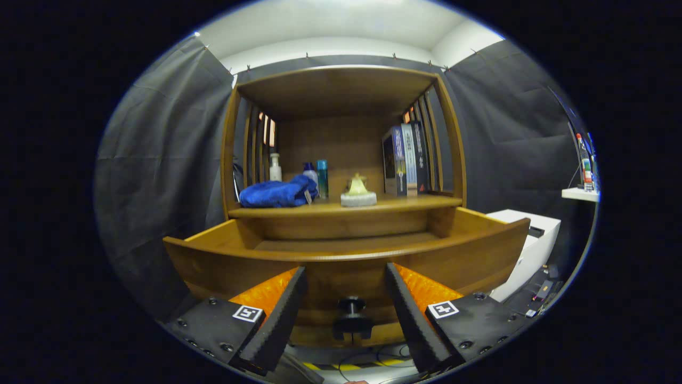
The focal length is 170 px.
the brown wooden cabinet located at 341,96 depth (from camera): 20 in
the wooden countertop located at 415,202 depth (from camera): 15 in
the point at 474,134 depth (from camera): 40 in
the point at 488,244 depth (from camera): 6 in
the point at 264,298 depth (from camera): 3 in
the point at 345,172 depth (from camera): 28 in
